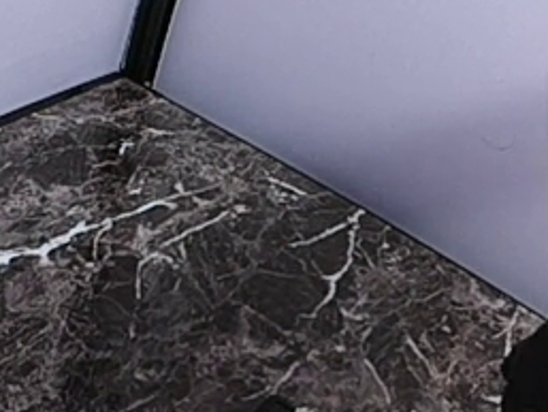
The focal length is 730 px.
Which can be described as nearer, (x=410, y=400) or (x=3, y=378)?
(x=3, y=378)

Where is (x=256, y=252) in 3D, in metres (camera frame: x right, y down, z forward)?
(-0.014, 0.038, 0.591)

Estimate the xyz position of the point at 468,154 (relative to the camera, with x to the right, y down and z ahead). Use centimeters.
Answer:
(19.0, -5.3, 70.9)

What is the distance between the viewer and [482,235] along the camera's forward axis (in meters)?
0.729

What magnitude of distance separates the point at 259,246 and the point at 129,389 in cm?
19.9

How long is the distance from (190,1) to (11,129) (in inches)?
10.59

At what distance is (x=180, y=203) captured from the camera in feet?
2.015

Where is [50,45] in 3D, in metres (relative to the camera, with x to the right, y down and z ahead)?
(-0.220, -0.162, 0.695)

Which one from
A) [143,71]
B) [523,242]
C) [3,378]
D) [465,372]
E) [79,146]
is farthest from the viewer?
[143,71]

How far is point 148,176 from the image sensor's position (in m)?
0.636

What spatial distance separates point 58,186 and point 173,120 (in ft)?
0.587

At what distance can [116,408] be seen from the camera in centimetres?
41.8

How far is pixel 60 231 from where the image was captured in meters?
0.538

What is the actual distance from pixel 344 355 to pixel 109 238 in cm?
19.7

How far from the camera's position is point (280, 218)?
2.113ft

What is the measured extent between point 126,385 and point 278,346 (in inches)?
4.64

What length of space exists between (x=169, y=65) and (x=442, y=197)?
0.347m

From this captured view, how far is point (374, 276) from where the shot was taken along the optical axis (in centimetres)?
61.5

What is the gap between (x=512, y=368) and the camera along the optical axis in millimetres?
167

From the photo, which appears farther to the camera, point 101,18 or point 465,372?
point 101,18

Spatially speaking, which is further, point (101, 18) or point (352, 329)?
point (101, 18)

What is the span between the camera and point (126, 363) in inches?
17.74

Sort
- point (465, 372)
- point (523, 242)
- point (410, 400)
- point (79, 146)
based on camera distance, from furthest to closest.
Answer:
1. point (523, 242)
2. point (79, 146)
3. point (465, 372)
4. point (410, 400)
